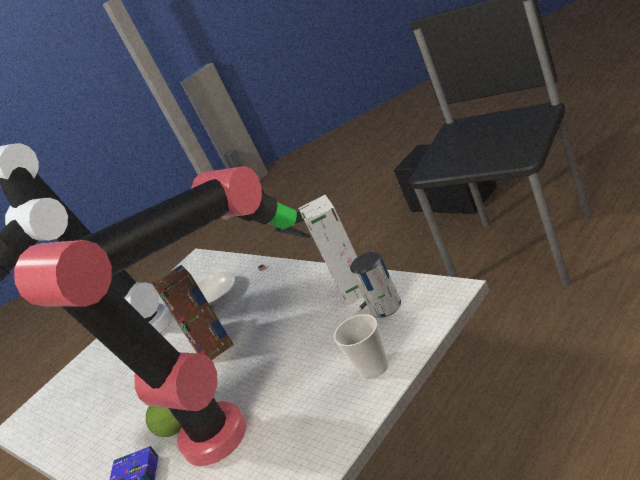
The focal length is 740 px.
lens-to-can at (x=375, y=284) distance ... 1.4 m
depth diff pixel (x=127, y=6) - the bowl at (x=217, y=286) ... 1.9 m
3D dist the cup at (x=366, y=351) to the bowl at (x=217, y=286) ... 0.7 m
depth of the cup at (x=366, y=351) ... 1.3 m
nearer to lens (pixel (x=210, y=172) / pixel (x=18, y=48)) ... Pixel (x=210, y=172)
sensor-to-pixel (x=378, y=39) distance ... 4.2 m
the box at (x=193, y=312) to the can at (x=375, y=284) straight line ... 0.4 m
